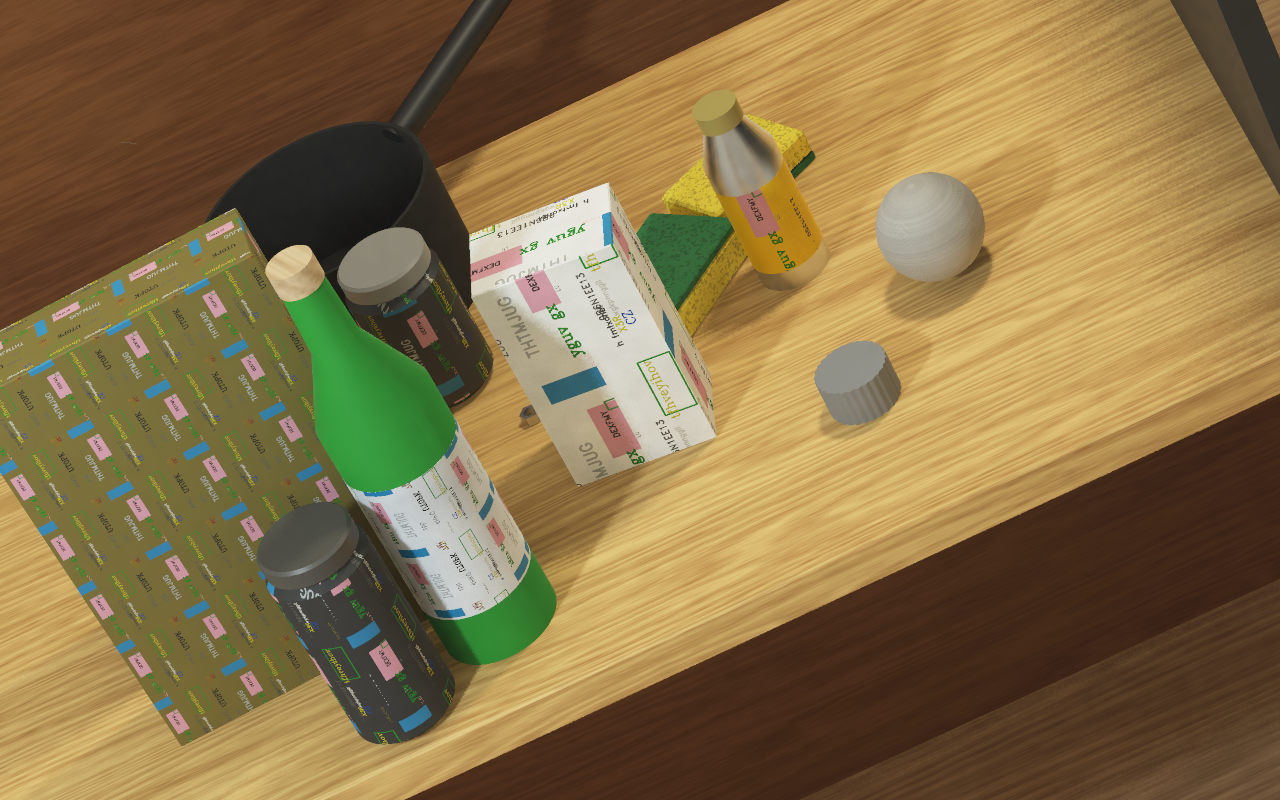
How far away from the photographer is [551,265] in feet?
9.537

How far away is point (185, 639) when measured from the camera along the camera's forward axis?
9.637ft

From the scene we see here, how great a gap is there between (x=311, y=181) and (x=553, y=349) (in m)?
0.398

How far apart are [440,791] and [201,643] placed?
88.3 centimetres

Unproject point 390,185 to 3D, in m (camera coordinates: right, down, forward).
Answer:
(-0.171, -0.147, 3.281)

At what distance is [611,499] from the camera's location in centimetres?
299.0

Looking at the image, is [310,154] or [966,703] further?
[966,703]

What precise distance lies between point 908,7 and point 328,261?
0.437 metres

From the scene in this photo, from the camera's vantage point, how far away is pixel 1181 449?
3749 mm

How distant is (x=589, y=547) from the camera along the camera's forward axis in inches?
116.67

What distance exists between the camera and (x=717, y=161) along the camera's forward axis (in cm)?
302.2

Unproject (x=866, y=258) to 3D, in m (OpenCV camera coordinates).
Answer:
(0.145, -0.091, 3.069)

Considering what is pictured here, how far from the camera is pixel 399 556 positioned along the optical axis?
2.874m

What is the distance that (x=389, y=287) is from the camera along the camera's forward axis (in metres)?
3.066

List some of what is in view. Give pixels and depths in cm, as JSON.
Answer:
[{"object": "jar", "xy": [355, 623], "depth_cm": 283.1}, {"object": "bottle", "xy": [415, 477], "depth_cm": 282.7}]

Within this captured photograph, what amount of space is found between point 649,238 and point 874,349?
23.9 cm

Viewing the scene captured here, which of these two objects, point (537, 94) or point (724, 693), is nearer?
point (537, 94)

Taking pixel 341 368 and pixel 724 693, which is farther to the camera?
pixel 724 693
